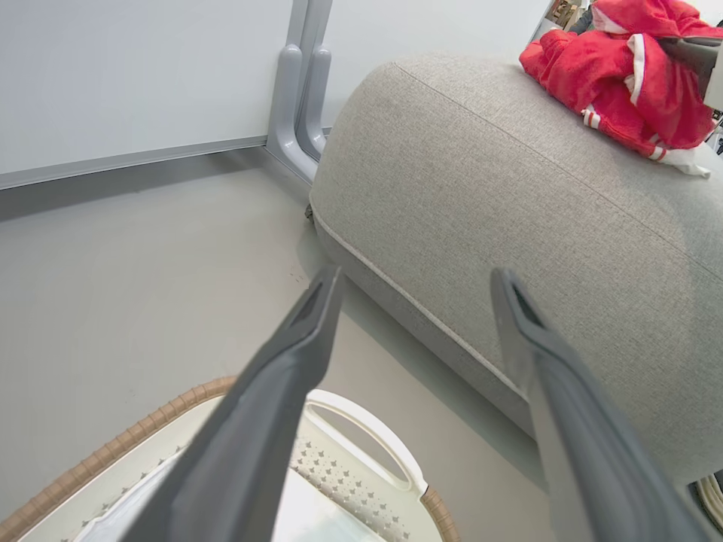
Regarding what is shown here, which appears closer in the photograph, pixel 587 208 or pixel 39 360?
pixel 587 208

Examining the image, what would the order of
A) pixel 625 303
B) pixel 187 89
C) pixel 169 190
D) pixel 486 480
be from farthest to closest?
pixel 169 190
pixel 187 89
pixel 486 480
pixel 625 303

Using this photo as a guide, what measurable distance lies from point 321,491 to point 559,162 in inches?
14.15

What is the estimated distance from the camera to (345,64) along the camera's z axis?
683 millimetres

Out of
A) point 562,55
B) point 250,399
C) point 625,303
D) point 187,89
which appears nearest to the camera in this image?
point 250,399

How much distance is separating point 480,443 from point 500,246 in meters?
0.273

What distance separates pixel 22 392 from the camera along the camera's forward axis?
0.358 m

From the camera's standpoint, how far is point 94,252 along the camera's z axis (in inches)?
19.03

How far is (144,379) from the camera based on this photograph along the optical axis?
401 millimetres

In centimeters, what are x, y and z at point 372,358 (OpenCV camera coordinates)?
(1.5, 11.7, 50.1)

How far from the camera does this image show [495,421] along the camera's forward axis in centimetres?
49.0

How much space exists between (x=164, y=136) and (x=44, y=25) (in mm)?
180

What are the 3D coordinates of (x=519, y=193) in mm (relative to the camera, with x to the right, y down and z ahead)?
(143, -71, 320)

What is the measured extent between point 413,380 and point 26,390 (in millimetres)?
401

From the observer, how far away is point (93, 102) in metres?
0.443

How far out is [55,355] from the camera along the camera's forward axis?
389 millimetres

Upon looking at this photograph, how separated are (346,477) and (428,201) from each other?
0.259 m

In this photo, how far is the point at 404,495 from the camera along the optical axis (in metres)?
0.268

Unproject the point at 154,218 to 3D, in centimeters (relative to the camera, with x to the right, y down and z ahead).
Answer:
(-29.2, -7.5, 55.1)

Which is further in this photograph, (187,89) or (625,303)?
(187,89)

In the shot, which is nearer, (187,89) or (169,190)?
(187,89)

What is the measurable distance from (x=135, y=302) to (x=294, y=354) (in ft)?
1.475

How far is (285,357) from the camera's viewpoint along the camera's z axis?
0.078m
